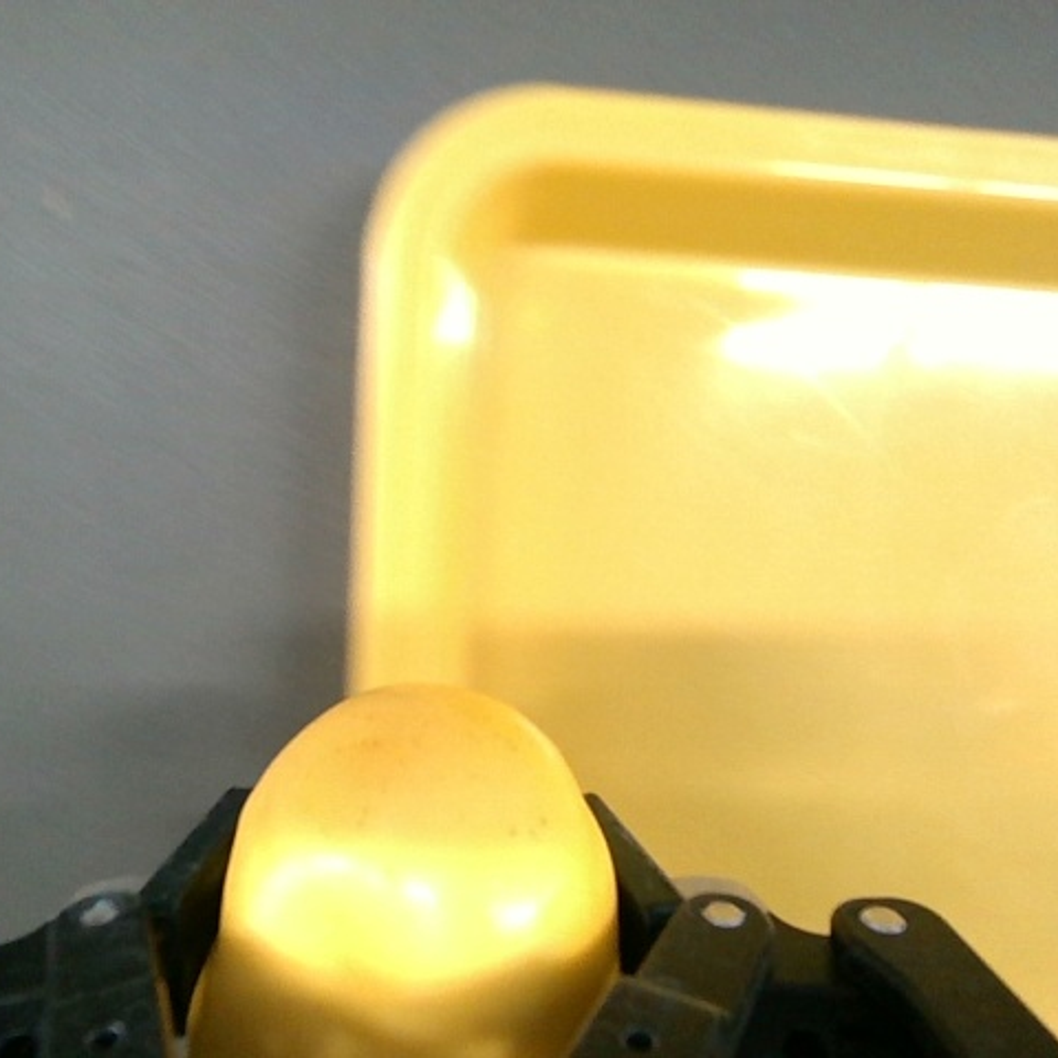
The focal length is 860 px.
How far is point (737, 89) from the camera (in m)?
0.206
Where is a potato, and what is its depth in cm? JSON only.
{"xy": [404, 884], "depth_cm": 11.1}
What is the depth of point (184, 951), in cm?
11.7
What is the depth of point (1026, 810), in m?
0.227
